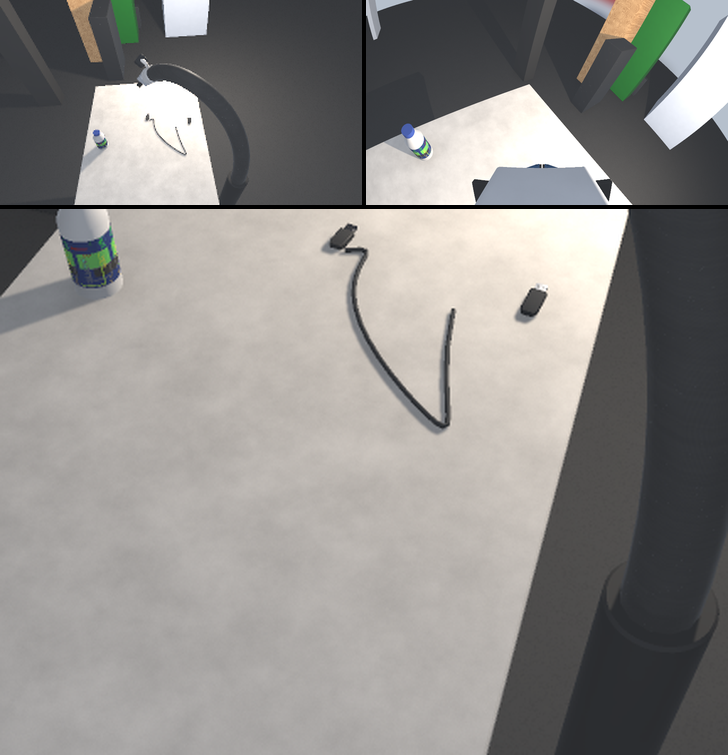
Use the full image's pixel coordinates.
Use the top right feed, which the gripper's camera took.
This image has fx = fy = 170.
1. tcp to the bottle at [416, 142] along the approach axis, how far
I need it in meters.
0.134 meters.
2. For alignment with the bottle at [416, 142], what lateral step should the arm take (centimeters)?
Something like 27.8 centimeters to the left.
